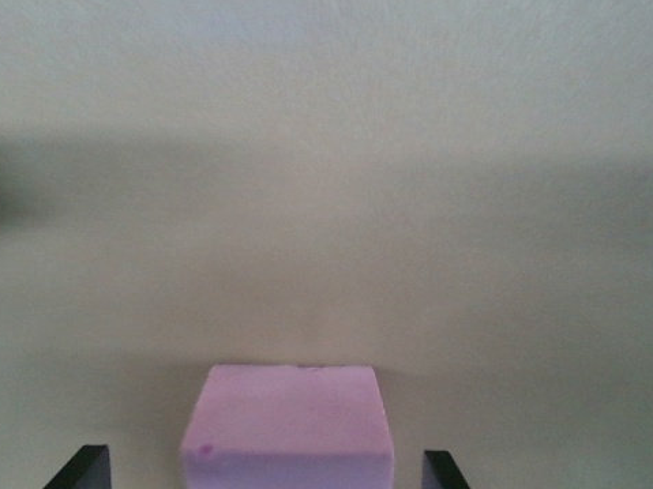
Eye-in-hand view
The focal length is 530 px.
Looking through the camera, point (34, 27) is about 162 mm away.
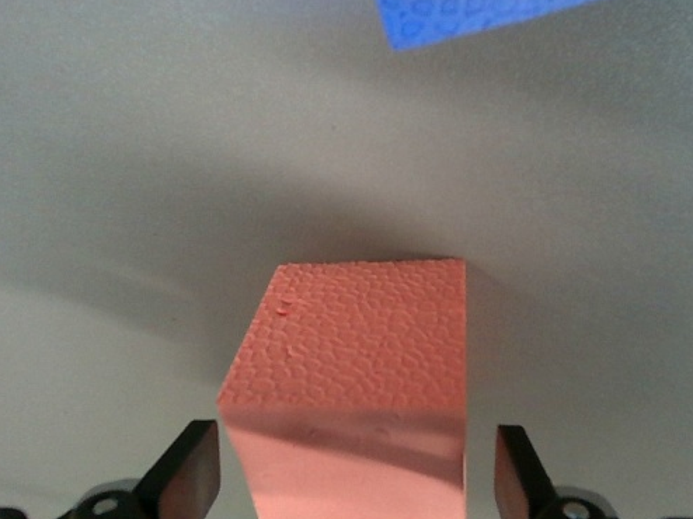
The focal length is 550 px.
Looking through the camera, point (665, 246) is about 154 mm away.
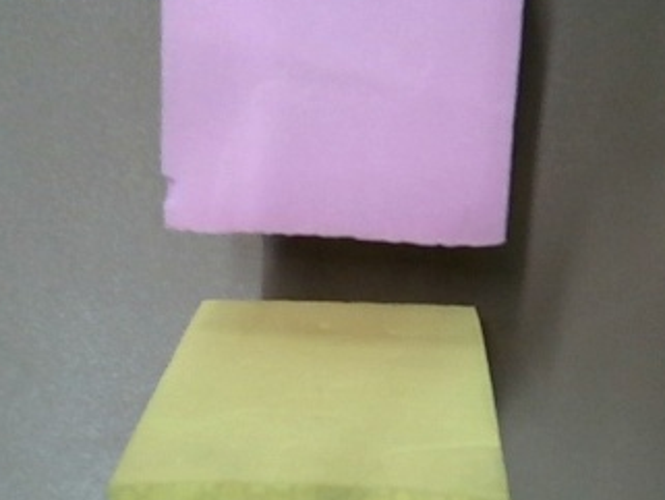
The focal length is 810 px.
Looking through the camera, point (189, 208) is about 142 mm away.
